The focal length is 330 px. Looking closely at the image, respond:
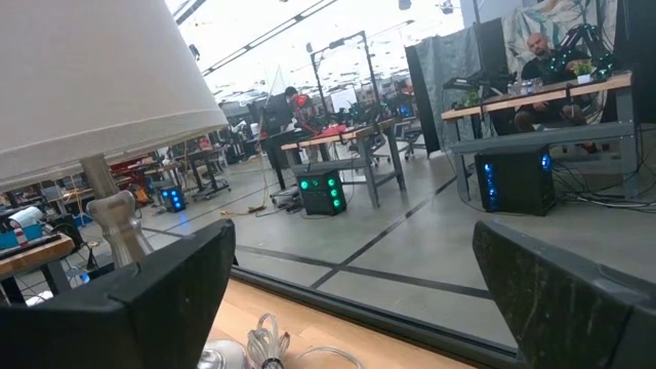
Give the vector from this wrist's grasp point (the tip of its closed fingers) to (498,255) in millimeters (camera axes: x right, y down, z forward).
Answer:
(38, 2, -15)

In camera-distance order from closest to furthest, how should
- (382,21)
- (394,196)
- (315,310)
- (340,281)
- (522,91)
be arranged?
(315,310) < (340,281) < (522,91) < (394,196) < (382,21)

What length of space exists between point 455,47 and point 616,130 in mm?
2306

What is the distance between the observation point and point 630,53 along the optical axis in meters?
2.871

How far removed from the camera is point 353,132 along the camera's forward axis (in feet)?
11.302

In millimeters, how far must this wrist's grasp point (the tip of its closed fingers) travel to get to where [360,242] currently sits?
2822

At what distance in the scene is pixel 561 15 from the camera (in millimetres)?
3157

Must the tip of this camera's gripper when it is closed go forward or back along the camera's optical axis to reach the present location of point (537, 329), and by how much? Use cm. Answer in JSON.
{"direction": "back", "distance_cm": 2.9}

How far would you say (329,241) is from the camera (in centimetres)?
307.8

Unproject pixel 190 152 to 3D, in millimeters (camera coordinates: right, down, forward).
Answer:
(-2402, -570, 5874)

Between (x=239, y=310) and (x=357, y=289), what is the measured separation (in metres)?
1.722

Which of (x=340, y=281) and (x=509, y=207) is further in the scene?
(x=509, y=207)

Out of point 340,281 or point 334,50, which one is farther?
point 334,50

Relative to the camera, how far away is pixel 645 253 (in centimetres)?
178.0

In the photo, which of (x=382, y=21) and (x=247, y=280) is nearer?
(x=247, y=280)

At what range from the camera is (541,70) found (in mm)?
2596

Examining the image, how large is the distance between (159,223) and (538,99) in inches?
195.19

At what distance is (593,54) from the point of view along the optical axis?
258.0cm

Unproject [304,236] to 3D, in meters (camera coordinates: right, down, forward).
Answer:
(-0.215, 0.519, 3.360)

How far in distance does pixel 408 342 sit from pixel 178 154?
245.23 inches

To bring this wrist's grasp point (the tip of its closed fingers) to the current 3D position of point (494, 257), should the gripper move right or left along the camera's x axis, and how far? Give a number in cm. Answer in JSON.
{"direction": "right", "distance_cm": 3.8}

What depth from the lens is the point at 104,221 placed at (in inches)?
12.09

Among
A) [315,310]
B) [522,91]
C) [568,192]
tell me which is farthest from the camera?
[568,192]

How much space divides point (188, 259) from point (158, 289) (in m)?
0.012

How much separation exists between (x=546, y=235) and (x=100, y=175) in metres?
2.572

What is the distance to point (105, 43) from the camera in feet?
0.736

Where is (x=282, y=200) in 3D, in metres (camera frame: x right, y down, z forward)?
(-0.581, 0.209, 4.422)
